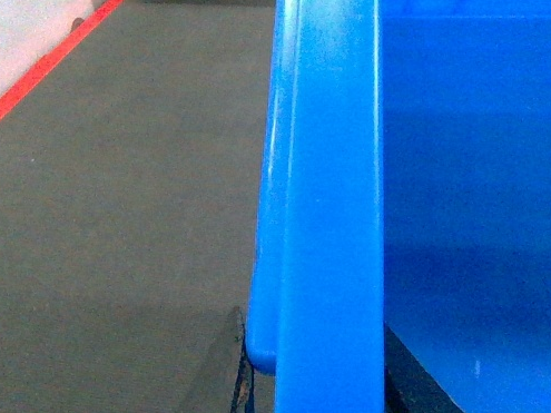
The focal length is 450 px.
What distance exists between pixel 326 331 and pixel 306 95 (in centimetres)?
3.9

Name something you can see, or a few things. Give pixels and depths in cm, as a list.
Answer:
- grey bench (87, 213): 50.8 cm
- box (330, 224): 6.9 cm
- red strip (19, 90): 75.1 cm

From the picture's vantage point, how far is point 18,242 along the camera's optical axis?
1.569ft

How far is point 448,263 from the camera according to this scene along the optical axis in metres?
0.239

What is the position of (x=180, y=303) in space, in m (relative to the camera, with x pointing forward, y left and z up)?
(0.412, 0.087, -0.090)

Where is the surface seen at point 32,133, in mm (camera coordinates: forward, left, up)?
(645, 351, 106)

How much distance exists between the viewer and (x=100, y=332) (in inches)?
15.40

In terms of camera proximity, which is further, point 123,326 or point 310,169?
point 123,326

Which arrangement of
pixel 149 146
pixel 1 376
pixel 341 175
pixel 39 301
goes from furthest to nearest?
pixel 149 146, pixel 39 301, pixel 1 376, pixel 341 175

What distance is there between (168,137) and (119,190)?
120 millimetres

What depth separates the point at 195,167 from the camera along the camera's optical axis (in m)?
0.565

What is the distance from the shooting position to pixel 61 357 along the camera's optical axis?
0.374 metres

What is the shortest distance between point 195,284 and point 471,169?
0.892 feet

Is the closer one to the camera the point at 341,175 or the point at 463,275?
the point at 341,175

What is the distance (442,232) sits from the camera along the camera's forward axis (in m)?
0.245

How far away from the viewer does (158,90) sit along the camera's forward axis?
0.722 m

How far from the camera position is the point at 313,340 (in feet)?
0.211

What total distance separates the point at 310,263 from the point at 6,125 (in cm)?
73.3
